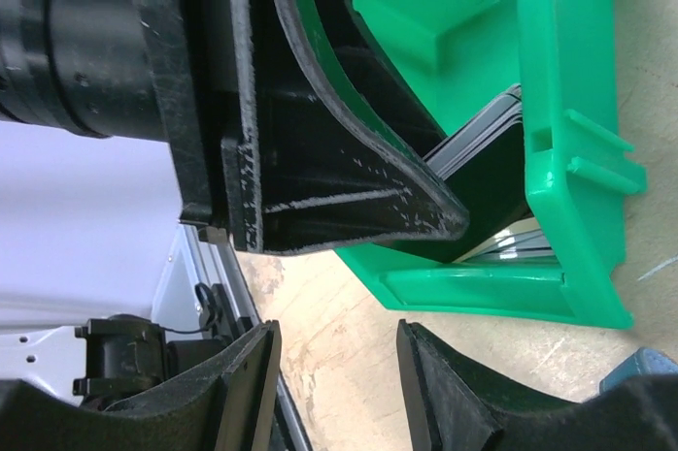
From the hand's current position, the green tray @ <466, 48> is to the right.
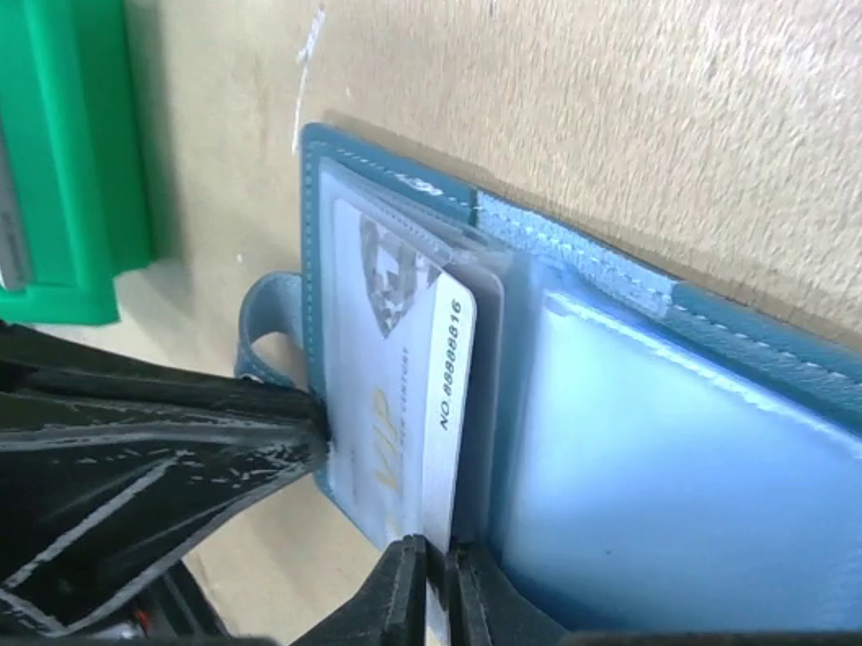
From the hand's current position, the card holder @ <640, 359> is to the right.
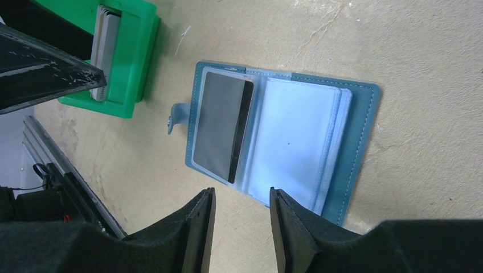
From the hand's current position, the card holder @ <279, 124> is to the right.
